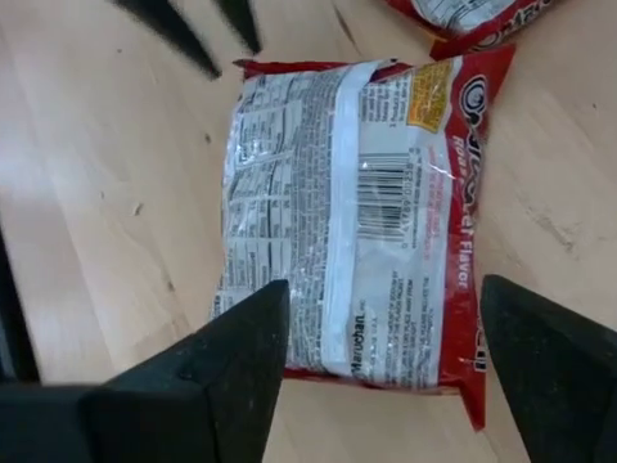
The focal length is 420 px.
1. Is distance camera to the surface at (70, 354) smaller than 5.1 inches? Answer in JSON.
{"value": false}
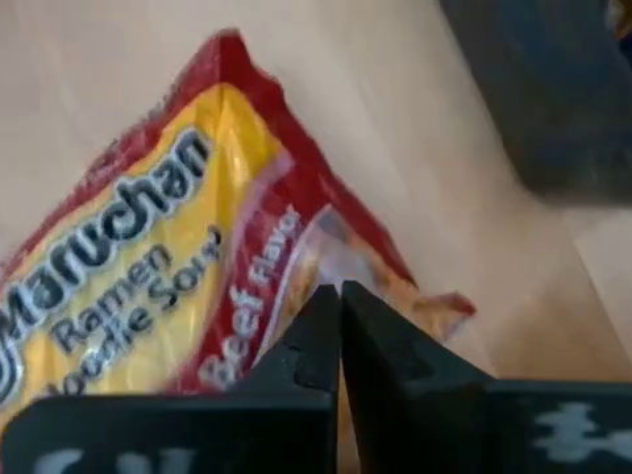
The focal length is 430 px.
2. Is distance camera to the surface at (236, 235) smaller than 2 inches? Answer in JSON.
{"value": false}
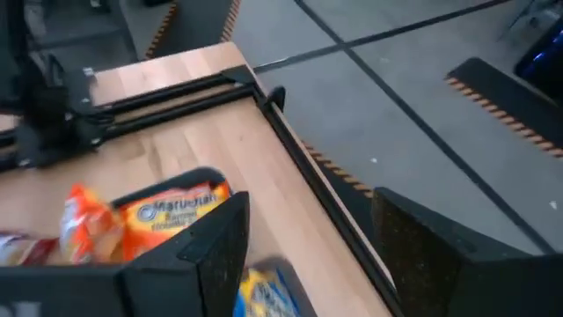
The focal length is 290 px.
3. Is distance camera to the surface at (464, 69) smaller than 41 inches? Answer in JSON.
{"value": false}
